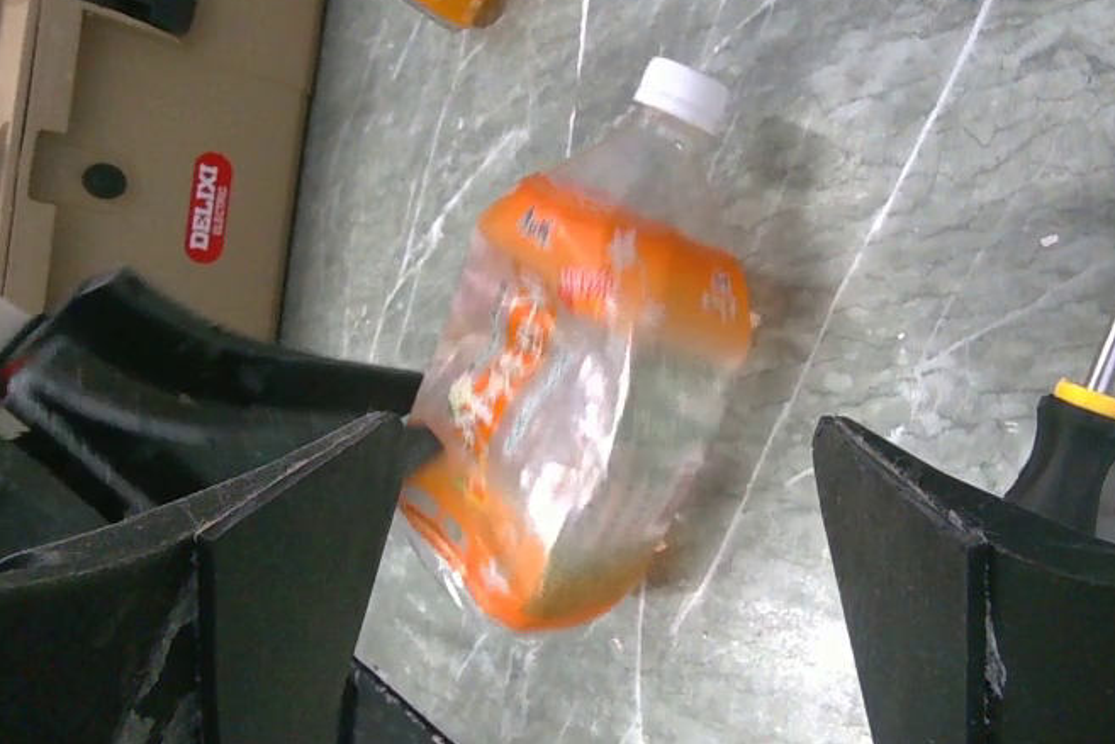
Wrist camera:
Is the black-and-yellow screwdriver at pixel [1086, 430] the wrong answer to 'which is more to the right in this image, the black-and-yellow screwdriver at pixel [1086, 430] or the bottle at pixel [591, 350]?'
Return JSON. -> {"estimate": "no"}
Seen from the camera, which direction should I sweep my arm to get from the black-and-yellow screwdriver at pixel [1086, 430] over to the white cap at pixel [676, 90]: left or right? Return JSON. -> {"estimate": "left"}
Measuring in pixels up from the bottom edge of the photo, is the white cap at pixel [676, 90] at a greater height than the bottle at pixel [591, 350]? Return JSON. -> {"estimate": "yes"}
